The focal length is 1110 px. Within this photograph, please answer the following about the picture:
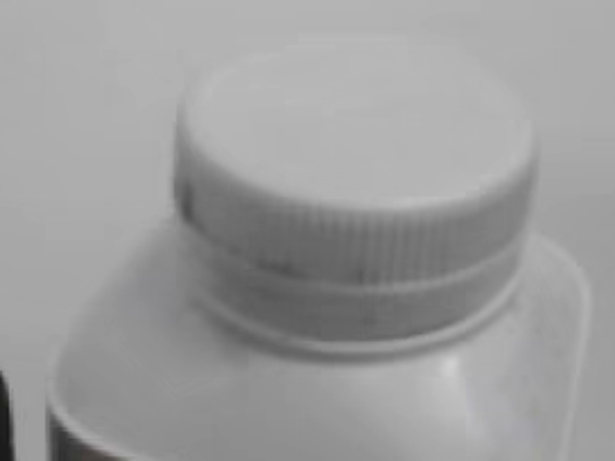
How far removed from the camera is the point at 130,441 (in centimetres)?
11.8

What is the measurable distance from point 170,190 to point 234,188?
214 millimetres

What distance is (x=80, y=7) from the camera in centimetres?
41.4

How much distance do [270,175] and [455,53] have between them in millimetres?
310

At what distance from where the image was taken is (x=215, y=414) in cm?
11.7

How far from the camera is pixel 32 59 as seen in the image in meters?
0.379

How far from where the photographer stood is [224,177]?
11.1 centimetres

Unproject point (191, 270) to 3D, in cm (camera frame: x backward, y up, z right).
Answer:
(-12.0, -0.4, -1.2)

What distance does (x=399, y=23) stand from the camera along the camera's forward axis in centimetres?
42.4

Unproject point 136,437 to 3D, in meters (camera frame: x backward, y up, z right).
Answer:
(-0.118, -0.021, -0.018)

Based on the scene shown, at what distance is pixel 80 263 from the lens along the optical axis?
11.48 inches

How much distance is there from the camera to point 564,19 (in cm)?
44.0

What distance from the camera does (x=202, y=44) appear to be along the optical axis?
0.398 meters

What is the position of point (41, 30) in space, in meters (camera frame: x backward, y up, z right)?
(-0.396, 0.072, -0.095)
